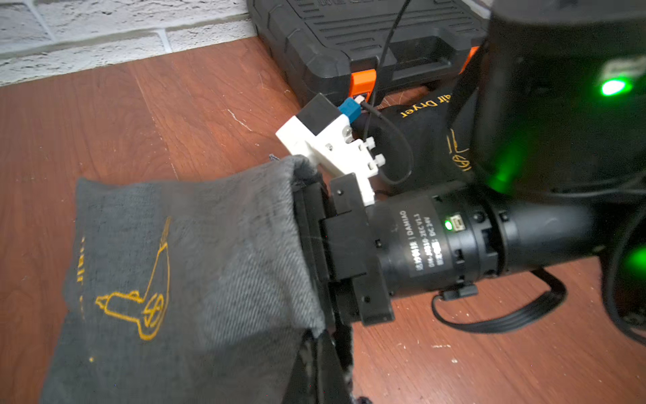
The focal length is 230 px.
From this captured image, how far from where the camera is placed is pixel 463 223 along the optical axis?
0.353 feet

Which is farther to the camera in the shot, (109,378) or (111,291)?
(111,291)

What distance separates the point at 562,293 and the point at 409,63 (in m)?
0.372

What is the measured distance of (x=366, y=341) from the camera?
21.3 centimetres

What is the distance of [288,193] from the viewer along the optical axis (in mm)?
110

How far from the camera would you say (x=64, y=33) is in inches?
12.72

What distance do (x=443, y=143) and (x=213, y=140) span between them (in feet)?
0.960

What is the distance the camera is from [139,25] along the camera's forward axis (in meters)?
0.358

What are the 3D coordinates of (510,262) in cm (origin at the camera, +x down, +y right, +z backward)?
(2.4, 9.0, -10.6)

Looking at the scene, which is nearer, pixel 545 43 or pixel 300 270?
pixel 545 43

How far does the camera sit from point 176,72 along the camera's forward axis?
0.357 m

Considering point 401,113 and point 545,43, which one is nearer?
point 545,43

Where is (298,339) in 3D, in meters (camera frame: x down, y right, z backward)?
(0.054, -0.008, -0.100)

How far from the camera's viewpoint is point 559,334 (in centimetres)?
23.9

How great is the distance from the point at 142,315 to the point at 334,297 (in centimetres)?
17.4

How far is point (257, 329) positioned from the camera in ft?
0.350

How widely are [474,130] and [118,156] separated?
358mm

